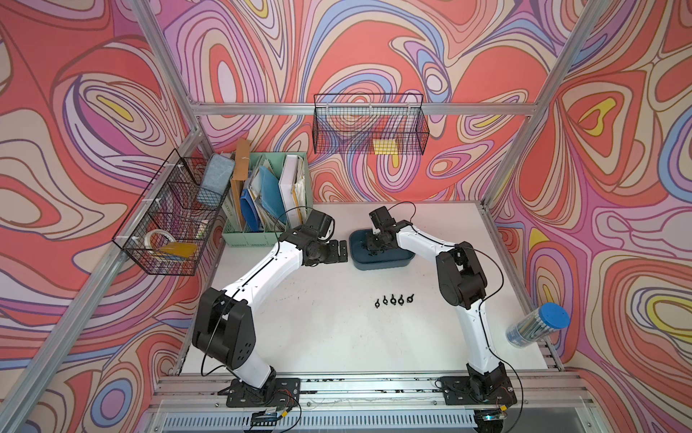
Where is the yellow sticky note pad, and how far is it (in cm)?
(382, 149), 84.5 cm
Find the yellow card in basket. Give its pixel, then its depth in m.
(183, 250), 0.688 m
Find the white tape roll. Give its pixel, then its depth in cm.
(172, 239), 74.7 cm
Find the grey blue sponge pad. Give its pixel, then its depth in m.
(221, 168), 0.822 m
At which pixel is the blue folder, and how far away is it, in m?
(272, 201), 0.970 m
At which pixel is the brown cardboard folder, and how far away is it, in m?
(241, 163), 0.899 m
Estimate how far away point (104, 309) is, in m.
0.620
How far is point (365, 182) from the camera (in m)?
1.190
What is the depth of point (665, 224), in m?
0.560
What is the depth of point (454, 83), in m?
0.877
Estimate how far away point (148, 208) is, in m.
0.690
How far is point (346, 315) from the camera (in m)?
0.897
